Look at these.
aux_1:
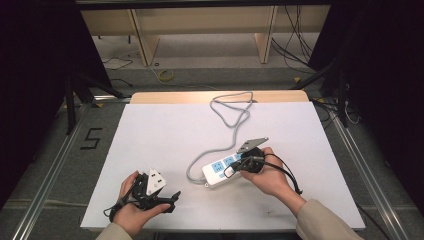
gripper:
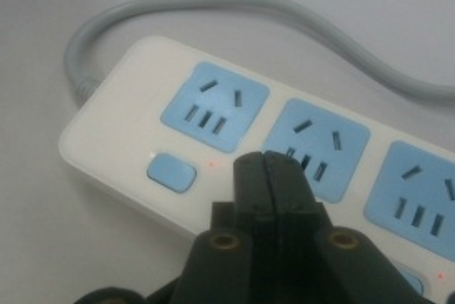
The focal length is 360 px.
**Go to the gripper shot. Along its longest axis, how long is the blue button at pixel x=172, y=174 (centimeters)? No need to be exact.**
2 cm

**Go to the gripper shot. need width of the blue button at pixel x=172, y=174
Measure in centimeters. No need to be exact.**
1 cm

